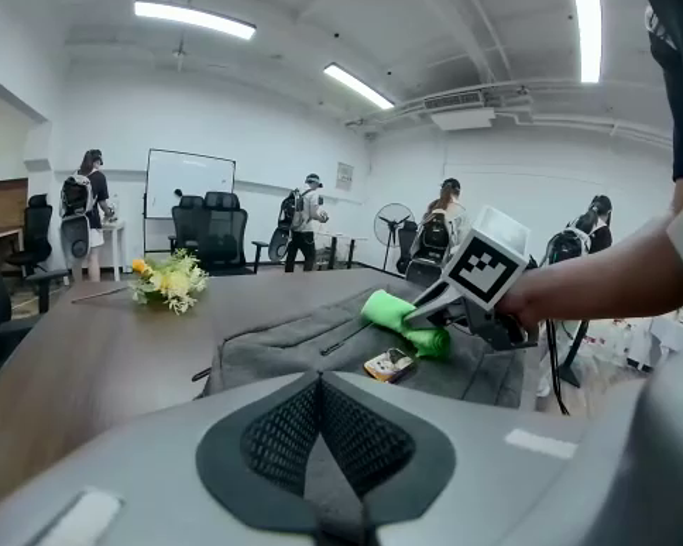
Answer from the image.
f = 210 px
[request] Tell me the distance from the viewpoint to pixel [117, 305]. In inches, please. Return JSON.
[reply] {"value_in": 12.4}
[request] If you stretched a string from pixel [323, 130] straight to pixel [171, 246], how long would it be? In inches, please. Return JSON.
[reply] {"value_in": 129.5}
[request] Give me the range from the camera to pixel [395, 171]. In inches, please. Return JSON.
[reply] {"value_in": 160.8}
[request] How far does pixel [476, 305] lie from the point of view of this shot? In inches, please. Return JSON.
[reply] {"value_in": 8.4}
